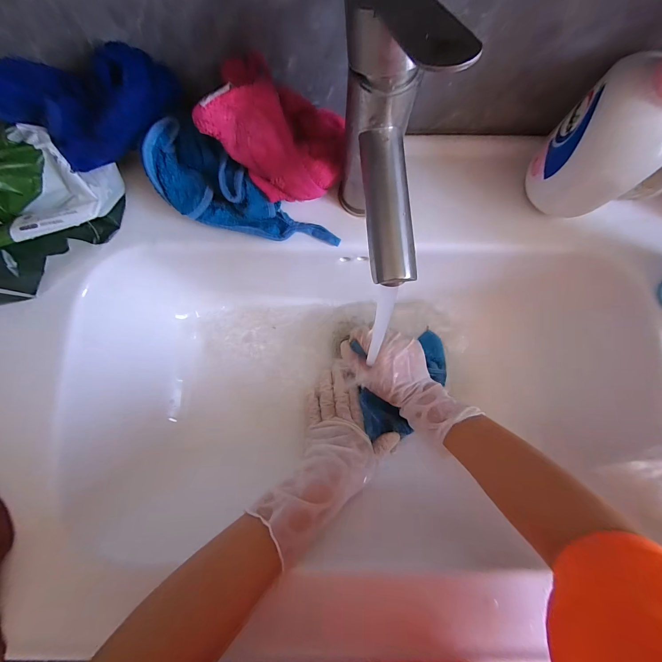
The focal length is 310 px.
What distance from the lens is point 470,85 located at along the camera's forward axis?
0.878 feet

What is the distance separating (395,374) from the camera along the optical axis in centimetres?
37.2

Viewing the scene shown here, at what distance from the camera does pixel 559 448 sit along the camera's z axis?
13.81 inches

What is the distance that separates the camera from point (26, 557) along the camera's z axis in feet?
0.898

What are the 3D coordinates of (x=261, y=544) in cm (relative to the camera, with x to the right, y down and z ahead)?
(-5.4, 16.6, 24.0)

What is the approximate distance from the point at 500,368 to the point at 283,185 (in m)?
0.344

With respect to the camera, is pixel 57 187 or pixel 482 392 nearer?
pixel 57 187

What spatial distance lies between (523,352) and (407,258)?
275 millimetres

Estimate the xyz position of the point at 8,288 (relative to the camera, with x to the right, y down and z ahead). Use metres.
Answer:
(-0.286, -0.038, 0.274)

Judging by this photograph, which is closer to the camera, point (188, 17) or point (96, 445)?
point (188, 17)

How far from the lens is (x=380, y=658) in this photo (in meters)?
0.262

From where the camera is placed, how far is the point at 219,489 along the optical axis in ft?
1.287

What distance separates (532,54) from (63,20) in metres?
0.345

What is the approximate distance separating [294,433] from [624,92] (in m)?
0.452

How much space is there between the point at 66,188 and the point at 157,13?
155 mm

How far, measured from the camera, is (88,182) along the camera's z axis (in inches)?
10.40

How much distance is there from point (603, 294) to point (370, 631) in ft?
1.283

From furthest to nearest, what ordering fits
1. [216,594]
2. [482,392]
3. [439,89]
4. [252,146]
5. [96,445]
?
[482,392] → [96,445] → [439,89] → [252,146] → [216,594]

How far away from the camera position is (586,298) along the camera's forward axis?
33.0 cm

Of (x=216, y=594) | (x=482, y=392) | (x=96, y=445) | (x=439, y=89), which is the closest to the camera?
(x=216, y=594)

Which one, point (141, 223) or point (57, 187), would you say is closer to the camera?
point (57, 187)

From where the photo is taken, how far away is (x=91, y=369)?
1.021 feet

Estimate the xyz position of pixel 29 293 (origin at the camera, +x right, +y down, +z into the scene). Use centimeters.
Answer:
(-28.5, -3.5, 29.2)
